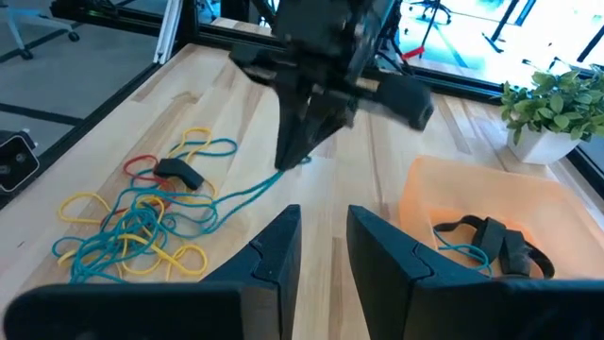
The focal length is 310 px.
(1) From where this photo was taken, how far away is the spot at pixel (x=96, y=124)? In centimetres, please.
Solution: 40.0
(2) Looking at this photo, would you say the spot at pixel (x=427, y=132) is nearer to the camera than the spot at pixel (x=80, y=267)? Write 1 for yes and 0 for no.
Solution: 0
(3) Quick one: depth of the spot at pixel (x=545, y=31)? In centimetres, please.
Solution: 363.2
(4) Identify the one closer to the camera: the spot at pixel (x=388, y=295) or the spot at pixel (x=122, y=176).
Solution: spot at pixel (x=388, y=295)
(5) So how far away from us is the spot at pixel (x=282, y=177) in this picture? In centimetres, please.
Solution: 38.1
